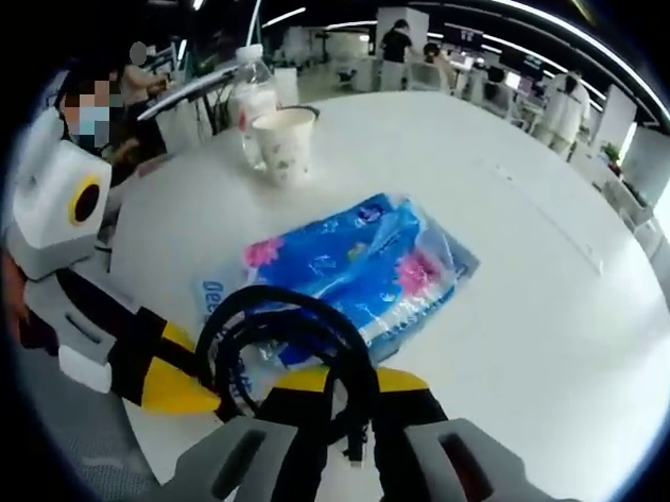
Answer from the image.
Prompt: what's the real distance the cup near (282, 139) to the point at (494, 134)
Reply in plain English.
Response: Around 57.0 cm.

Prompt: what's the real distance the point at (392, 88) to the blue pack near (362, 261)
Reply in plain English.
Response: Around 345.6 cm.

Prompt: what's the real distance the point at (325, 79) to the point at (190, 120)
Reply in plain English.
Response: Around 357.2 cm.

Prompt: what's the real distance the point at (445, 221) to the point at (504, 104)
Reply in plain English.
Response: Around 249.6 cm.

